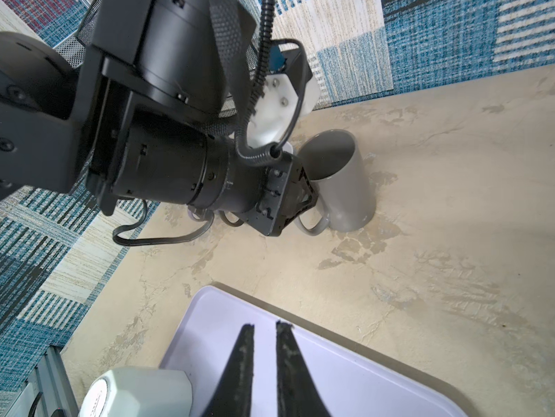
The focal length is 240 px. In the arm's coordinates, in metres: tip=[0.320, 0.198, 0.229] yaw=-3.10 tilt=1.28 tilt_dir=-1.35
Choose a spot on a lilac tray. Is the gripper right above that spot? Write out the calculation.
Lilac tray: at (360, 388)
Going straight down, the gripper lands at: (372, 398)
Gap right in the image ≈ -0.010 m
Gap up in the image ≈ 0.008 m
Image right, in the arm's axes = (cos(yaw), sin(yaw)) = (cos(-3.10), sin(-3.10)) = (-0.999, -0.042)
Image up, in the arm's axes = (-sin(yaw), cos(yaw)) = (0.042, -0.999)
Move = gap right × image right + gap up × image up = -0.010 × (-0.999, -0.042) + 0.008 × (0.042, -0.999) = (0.010, -0.008) m
Goal = tip + move = (0.320, 0.198) + (0.010, -0.008) = (0.330, 0.190) m
Length of the move = √(0.010² + (-0.008)²) = 0.013 m
Lined up (within 0.02 m)? 0.013 < 0.02, so yes
